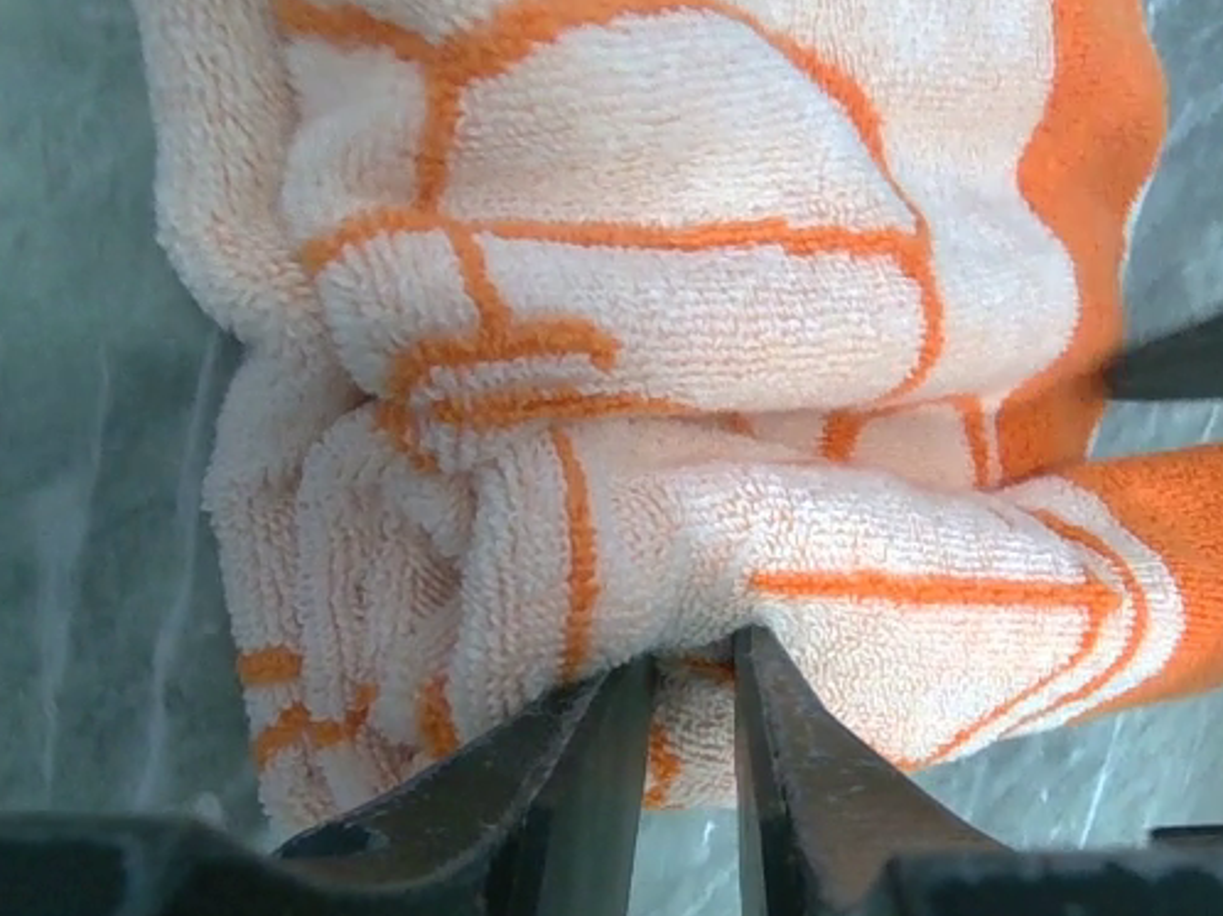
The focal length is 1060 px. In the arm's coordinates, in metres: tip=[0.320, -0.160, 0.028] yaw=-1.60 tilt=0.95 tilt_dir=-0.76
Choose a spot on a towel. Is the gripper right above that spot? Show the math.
Towel: at (647, 202)
Spot straight below the gripper: (683, 646)
Gap right in the picture ≈ -0.008 m
Gap up in the picture ≈ 0.059 m
Picture right, in the arm's axes = (cos(yaw), sin(yaw)) = (cos(-1.60), sin(-1.60)) = (-0.029, -1.000)
Picture up, in the arm's axes = (-sin(yaw), cos(yaw)) = (1.000, -0.029)
Move = gap right × picture right + gap up × picture up = -0.008 × (-0.029, -1.000) + 0.059 × (1.000, -0.029) = (0.059, 0.006) m
New position = tip + move = (0.320, -0.160) + (0.059, 0.006) = (0.379, -0.154) m
Length of the move = √(0.059² + 0.006²) = 0.059 m
Lined up (within 0.02 m)? 0.059 ≥ 0.02, so no
